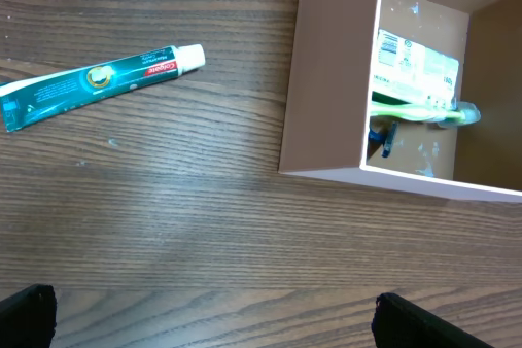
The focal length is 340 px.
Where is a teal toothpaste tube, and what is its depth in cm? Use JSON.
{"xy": [36, 98], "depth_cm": 22.6}
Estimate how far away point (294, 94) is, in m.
0.267
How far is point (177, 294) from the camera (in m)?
0.261
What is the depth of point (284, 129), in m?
0.278
